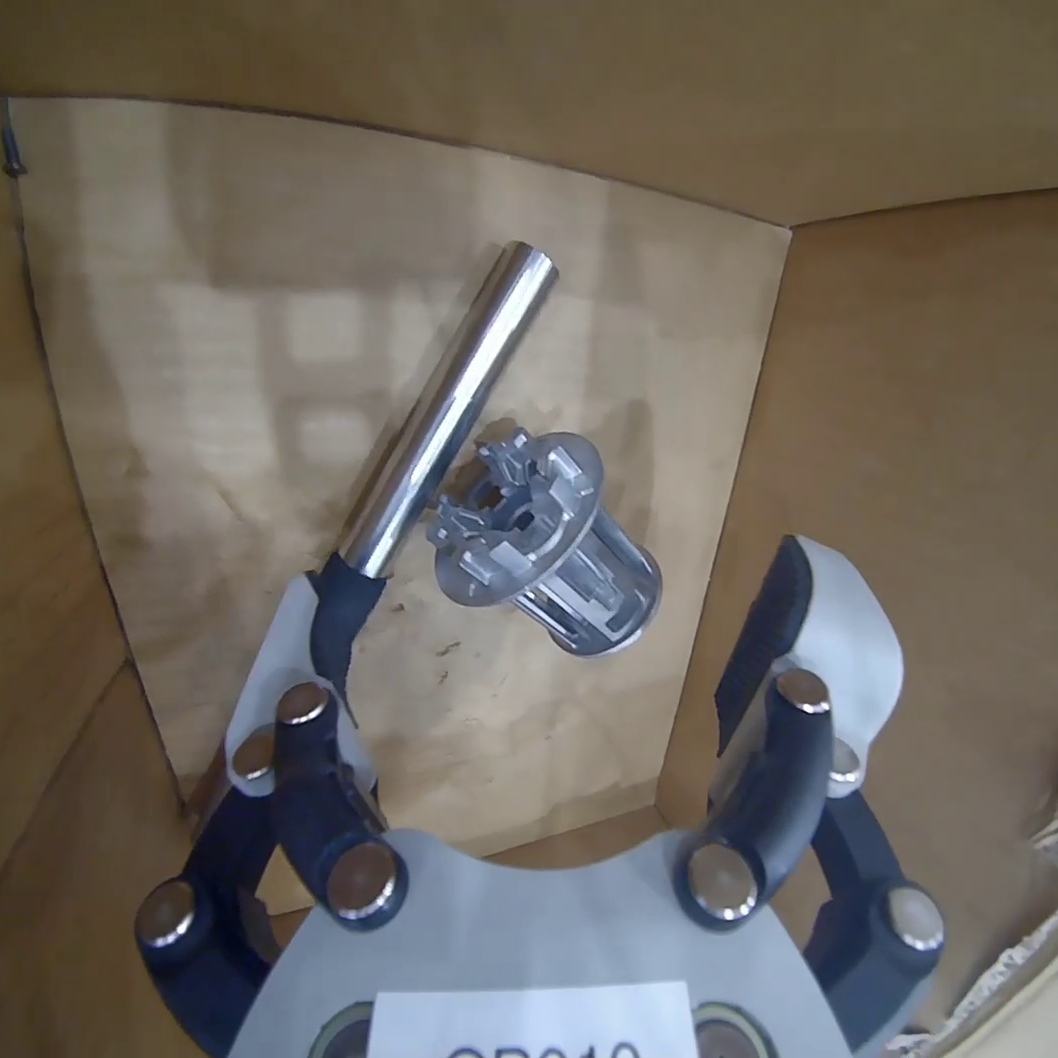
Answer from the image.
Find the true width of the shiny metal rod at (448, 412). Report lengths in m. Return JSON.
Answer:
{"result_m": 0.02}
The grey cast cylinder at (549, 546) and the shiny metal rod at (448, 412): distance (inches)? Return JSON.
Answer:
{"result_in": 2}
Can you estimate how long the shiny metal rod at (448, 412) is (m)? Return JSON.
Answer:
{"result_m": 0.11}
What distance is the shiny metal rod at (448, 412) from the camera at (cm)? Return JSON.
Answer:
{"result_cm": 14}
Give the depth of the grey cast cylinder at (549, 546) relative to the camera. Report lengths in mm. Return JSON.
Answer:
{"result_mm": 131}
